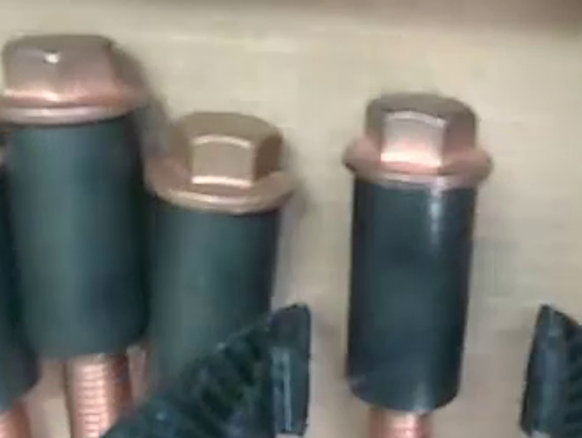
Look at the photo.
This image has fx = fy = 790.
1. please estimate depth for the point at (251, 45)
12.0 centimeters
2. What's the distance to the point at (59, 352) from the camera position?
12.0 centimeters
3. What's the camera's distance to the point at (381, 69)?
11.9 centimeters
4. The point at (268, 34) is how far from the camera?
12.0 centimeters
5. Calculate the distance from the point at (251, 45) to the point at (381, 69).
2.0 centimeters
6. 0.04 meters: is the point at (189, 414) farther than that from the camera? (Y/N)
Y
